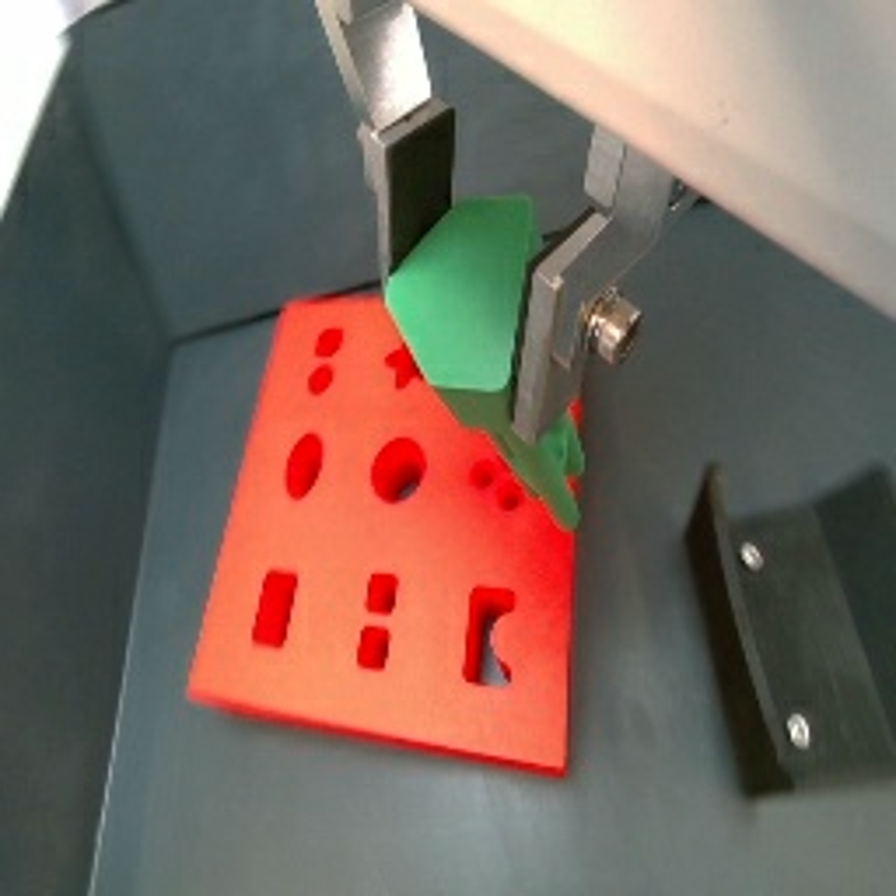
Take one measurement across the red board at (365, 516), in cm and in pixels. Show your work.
Actual size ≈ 22.9 cm
Opposite edges: (235, 492), (572, 556)
Size in pixels = √((572 - 235)² + (556 - 492)²) = 343 px
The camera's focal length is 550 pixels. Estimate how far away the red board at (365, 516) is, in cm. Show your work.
Depth = focal length × actual size / size in pixels = 550 × 22.9 / 343 = 36.7 cm
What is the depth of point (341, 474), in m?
0.37
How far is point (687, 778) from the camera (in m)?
0.31
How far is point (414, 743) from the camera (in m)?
0.31
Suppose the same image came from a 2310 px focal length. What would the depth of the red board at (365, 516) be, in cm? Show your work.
Depth = focal length × actual size / size in pixels = 2310 × 22.9 / 343 = 154.2 cm
